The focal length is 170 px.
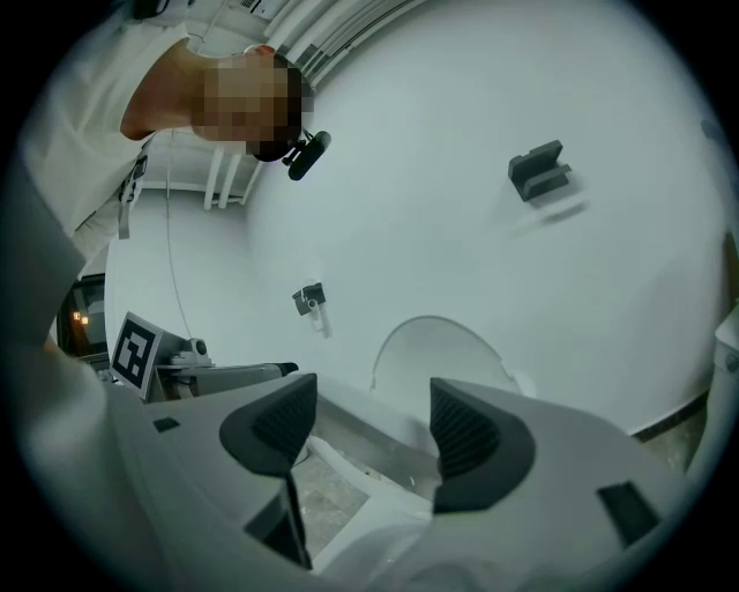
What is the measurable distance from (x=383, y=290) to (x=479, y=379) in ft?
1.63

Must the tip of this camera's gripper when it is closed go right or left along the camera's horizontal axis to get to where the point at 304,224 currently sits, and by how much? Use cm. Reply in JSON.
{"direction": "left", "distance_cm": 41.2}

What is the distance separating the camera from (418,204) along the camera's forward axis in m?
0.57

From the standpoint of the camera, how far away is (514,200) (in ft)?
1.27

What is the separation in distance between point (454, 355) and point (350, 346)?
2.133 ft

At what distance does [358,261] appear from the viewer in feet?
2.53

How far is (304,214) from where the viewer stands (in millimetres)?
1003

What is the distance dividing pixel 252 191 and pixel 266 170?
0.42 meters

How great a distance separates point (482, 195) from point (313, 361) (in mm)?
1259

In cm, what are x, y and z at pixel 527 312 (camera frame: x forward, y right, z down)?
(40.2, 45.2, 6.0)

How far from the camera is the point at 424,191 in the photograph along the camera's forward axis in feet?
1.82

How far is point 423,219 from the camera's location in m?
0.57

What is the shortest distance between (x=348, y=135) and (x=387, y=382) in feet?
3.61

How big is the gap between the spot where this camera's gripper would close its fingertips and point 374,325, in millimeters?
651

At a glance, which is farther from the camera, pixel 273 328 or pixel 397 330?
pixel 273 328

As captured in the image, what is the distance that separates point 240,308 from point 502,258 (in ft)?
6.86

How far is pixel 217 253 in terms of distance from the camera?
151.7 centimetres

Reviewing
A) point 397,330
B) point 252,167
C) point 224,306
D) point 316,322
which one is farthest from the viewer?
point 252,167

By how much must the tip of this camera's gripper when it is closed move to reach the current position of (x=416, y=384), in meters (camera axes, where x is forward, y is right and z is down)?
(0.223, 0.101, 0.139)

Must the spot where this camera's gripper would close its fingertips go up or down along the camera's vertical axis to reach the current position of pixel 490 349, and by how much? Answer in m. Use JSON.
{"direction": "down", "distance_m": 0.043}

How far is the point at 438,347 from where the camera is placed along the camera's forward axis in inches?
12.22

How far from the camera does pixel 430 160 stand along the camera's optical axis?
20.46 inches

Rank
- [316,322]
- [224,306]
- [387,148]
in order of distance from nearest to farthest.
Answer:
[387,148] → [316,322] → [224,306]

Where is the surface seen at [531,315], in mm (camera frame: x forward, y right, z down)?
(394, 464, 67)

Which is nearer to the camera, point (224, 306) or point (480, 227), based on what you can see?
point (480, 227)

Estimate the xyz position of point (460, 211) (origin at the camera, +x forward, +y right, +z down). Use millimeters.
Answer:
(491, 285, -259)

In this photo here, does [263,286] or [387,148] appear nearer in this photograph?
[387,148]
